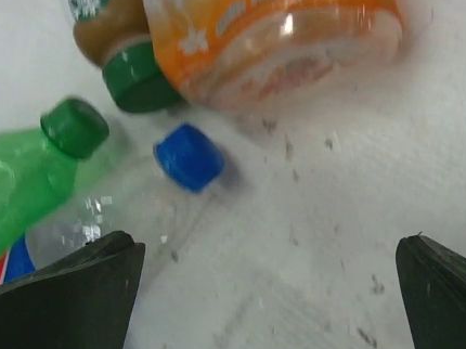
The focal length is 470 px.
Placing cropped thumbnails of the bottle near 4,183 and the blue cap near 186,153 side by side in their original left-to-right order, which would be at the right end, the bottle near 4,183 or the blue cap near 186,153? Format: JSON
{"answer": "the blue cap"}
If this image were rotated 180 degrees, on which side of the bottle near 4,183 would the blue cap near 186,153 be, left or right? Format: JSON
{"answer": "left"}
